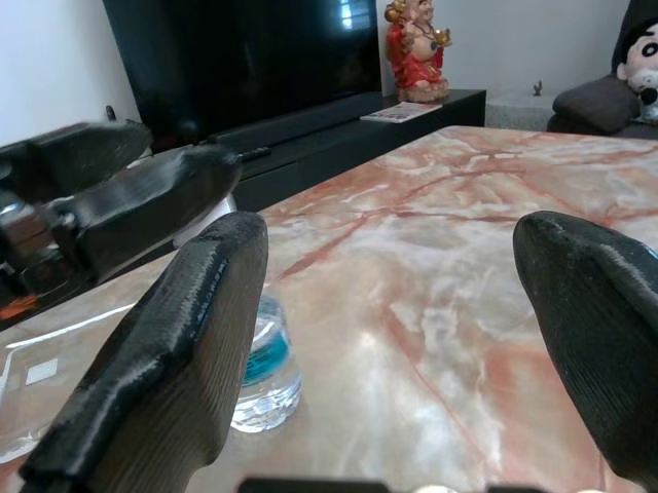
For this image, determine the depth of the bottle seen at <265, 375>.
a) 340 mm
b) 225 mm
b)
Which lies at the greater depth: pixel <542, 224> or pixel <314, 236>?
a) pixel <314, 236>
b) pixel <542, 224>
a)
what depth is pixel <119, 341> at
a) 31 mm
b) 120 mm
c) 61 mm
d) 234 mm
c)
the camera and pixel <497, 303> less than 770 mm apart?
a) Yes
b) No
a)
